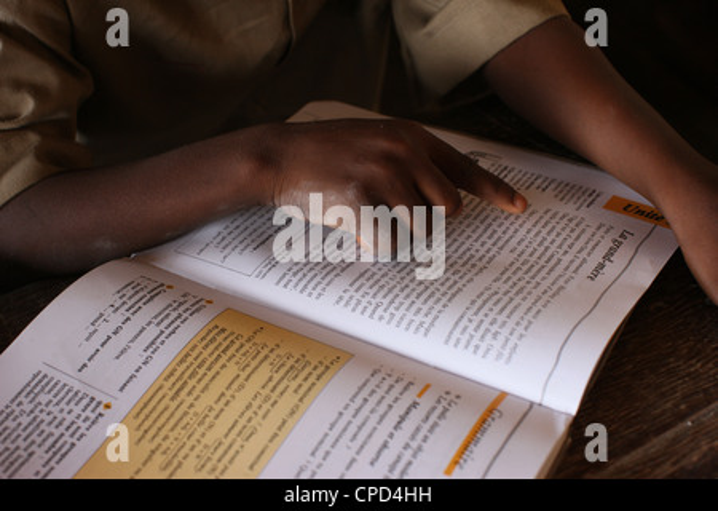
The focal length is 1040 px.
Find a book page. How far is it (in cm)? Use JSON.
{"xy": [485, 285], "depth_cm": 48.0}
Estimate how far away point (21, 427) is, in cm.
43.8
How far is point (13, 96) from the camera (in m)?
0.493
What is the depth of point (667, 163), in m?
0.521
